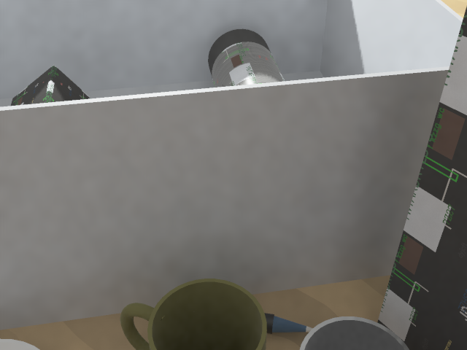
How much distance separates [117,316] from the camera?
476 mm

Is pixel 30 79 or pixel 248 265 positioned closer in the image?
pixel 248 265

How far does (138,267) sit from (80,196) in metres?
0.091

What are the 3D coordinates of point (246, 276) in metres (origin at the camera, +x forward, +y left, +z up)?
(0.476, -0.011, -0.091)

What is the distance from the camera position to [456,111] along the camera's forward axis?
12.10 inches

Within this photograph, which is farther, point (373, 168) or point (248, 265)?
point (248, 265)

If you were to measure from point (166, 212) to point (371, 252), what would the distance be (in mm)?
197

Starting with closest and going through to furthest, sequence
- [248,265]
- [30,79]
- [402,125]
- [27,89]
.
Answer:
[402,125]
[248,265]
[27,89]
[30,79]

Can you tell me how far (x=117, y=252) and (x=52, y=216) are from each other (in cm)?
6.2

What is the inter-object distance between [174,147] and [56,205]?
3.87 inches

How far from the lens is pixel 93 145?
361mm

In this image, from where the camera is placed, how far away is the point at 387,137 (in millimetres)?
401

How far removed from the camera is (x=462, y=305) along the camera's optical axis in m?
0.365

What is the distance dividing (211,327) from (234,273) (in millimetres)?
62

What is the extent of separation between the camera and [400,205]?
0.451 metres

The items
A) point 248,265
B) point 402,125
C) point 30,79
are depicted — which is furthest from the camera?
point 30,79

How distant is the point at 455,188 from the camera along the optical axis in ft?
1.082

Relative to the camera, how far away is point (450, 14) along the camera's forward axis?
1.467 ft

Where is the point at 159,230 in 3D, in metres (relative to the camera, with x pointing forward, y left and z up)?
(0.422, 0.059, -0.044)

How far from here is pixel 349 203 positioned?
439 millimetres

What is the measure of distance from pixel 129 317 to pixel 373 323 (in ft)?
0.575

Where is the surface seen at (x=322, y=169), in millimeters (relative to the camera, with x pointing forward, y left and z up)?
(410, -68, 4)

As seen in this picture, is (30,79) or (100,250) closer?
(100,250)
